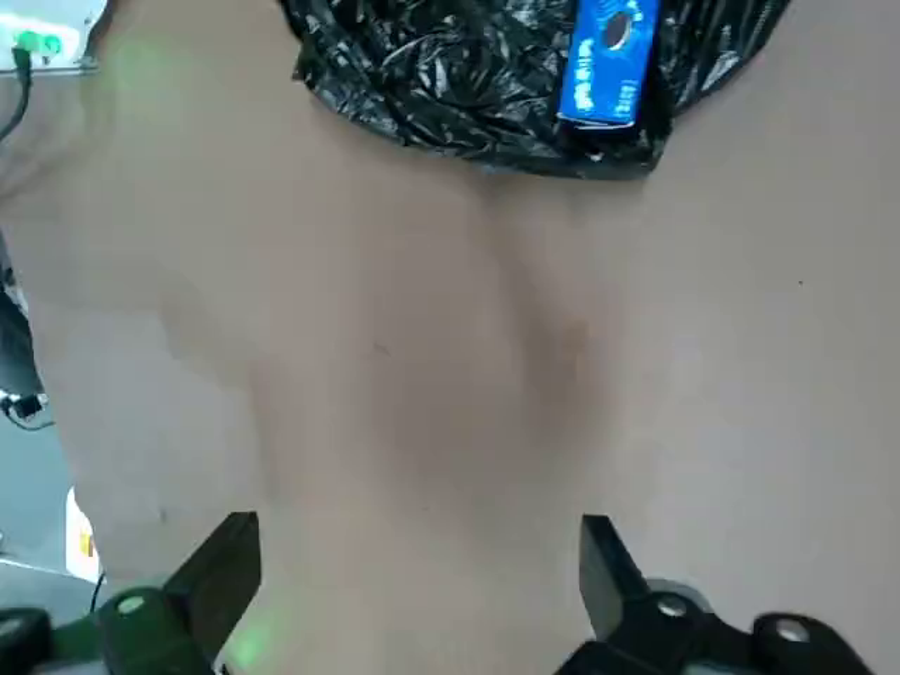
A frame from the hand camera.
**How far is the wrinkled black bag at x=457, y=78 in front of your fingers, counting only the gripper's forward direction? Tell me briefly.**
About 34.0 centimetres along the axis.

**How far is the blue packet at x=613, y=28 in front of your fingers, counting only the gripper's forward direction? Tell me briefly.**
About 25.5 centimetres along the axis.

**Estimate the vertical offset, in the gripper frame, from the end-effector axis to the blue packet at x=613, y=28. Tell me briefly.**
Estimate: 24.1 centimetres up.

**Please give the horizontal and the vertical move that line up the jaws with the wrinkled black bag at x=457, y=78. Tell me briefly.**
It needs 0.7 centimetres right and 23.7 centimetres up.

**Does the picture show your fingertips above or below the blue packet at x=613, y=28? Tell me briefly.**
In the picture, the fingertips are below the blue packet at x=613, y=28.

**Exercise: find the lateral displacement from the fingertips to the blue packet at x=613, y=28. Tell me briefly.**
It's 11.6 centimetres right.

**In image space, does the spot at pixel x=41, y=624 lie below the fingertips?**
Yes.

